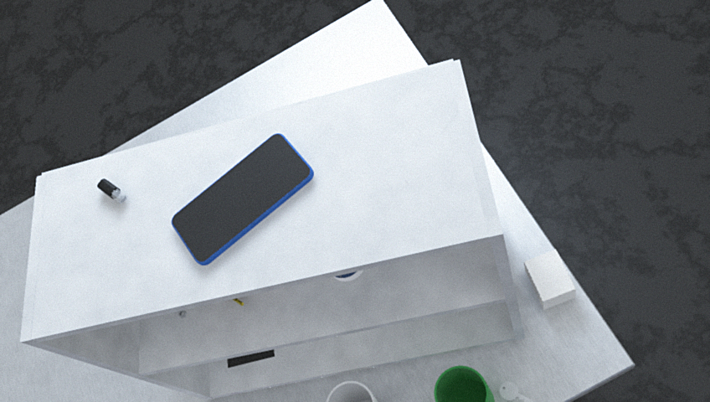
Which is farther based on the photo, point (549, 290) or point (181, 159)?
point (549, 290)

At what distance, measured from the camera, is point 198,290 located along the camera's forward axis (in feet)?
2.280

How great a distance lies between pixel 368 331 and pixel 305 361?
11.5 cm

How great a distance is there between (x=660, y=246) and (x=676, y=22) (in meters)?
0.680

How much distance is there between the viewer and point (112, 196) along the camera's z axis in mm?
766

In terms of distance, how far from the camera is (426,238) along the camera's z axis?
64.9 cm

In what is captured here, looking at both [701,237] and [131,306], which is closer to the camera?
[131,306]

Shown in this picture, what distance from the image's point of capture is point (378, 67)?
1.297m

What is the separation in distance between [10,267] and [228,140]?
82.4 centimetres

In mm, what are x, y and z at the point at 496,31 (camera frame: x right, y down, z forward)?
(431, -518, 2033)

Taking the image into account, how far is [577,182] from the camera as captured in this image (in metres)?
1.766

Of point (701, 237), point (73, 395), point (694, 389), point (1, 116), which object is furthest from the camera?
point (1, 116)

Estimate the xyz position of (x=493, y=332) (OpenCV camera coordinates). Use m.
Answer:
(0.212, 0.201, 1.015)

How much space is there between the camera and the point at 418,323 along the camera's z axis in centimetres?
105.3

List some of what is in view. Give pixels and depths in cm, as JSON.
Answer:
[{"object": "phone", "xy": [241, 198], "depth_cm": 71.7}, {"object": "key", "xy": [511, 392], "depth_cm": 98.3}, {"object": "plug", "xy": [111, 190], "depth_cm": 76.5}, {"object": "box", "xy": [549, 279], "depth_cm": 99.3}]

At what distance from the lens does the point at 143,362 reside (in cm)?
91.8

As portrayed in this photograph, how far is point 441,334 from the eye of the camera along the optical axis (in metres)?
1.036

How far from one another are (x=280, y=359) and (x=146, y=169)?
44.7 centimetres
